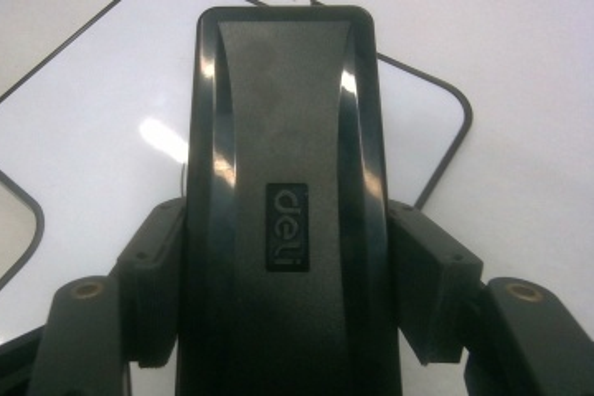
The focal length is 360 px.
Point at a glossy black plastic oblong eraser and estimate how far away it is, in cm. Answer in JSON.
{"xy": [289, 330], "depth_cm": 7.2}
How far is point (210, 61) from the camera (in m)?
0.09
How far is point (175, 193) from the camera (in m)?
0.16
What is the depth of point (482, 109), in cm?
17.2
